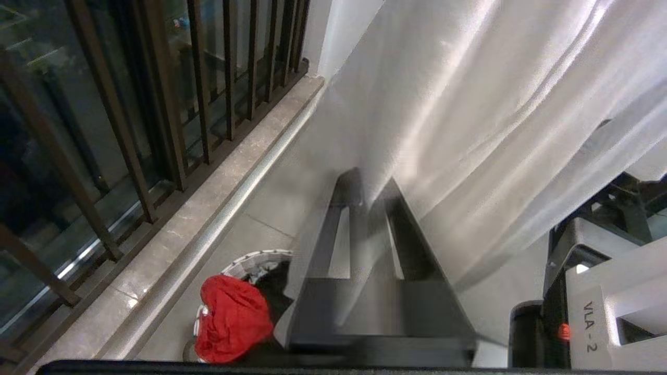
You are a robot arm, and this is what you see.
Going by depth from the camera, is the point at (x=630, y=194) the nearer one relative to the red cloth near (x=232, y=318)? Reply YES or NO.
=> YES
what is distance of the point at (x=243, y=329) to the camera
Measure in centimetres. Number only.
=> 78.0
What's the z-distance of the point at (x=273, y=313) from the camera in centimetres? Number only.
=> 84.6
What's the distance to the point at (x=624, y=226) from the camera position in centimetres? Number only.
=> 54.9
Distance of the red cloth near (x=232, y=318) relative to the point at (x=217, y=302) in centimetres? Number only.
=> 5.2
